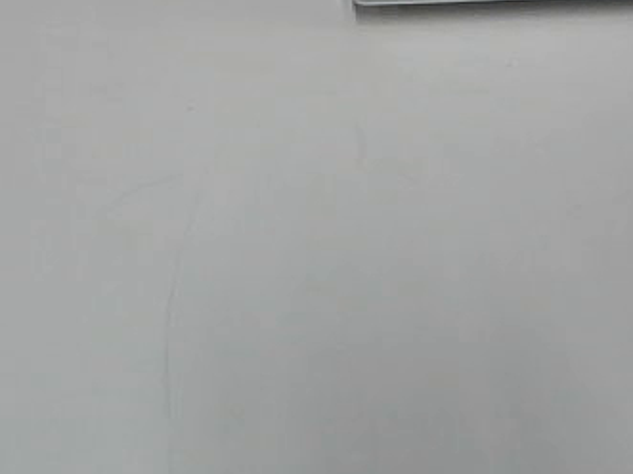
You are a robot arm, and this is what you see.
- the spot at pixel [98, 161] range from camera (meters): 0.471
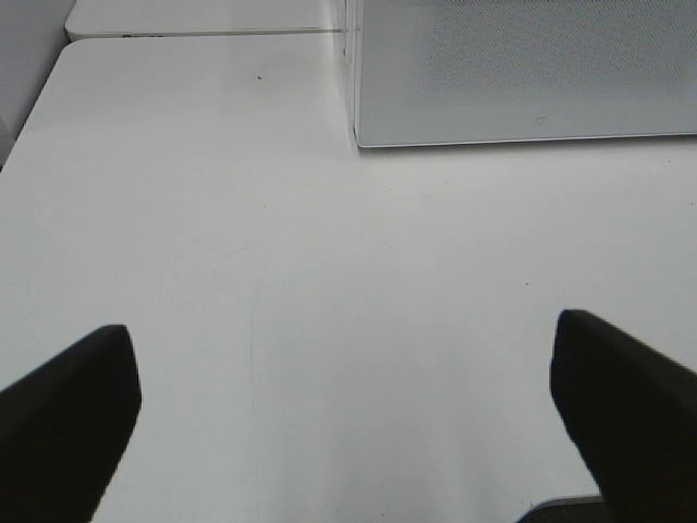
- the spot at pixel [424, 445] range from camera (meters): 0.361
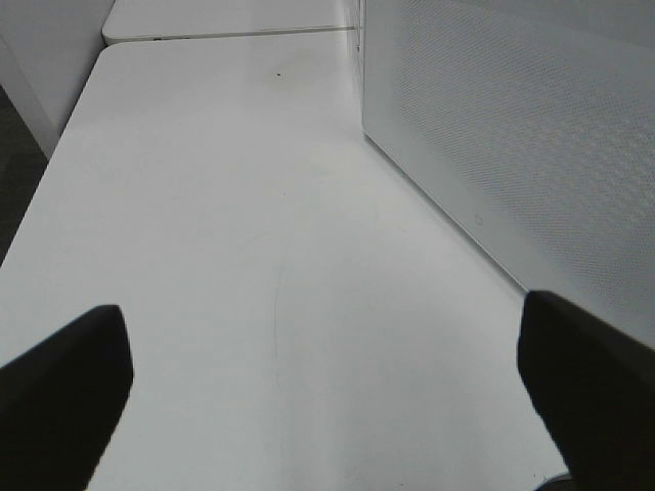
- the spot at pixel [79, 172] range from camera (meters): 0.541
